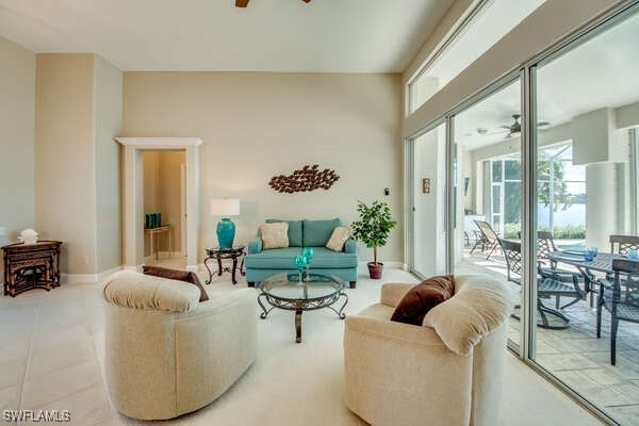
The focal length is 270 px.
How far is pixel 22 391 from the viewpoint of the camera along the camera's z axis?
1819 mm

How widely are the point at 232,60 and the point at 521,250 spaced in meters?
4.86

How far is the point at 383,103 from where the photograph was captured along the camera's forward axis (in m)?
5.00

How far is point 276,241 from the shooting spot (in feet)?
14.5

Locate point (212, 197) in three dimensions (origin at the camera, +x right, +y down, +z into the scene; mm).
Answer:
(-2003, -289, 4992)

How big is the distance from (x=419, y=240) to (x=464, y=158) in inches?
143

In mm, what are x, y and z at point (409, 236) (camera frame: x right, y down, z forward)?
(1647, 439, 4883)

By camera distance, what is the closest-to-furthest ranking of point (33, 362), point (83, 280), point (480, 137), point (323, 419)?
point (323, 419) < point (33, 362) < point (83, 280) < point (480, 137)

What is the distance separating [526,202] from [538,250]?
15.4 inches

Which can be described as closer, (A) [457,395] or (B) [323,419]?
(A) [457,395]

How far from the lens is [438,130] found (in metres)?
4.67

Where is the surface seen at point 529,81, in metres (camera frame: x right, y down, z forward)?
(1.67, -1.04, 2.12)

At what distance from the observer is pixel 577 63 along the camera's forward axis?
202 centimetres

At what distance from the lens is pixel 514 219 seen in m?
2.46

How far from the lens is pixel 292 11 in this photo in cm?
330

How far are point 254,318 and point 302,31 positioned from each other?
12.3ft

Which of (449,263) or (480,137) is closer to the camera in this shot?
(449,263)

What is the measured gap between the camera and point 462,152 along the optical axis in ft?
20.1

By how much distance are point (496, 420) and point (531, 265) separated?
1.24m

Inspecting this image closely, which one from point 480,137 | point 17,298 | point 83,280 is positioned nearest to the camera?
point 17,298

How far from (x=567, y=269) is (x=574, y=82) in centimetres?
152

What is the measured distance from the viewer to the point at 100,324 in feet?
9.34

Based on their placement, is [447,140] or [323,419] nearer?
[323,419]
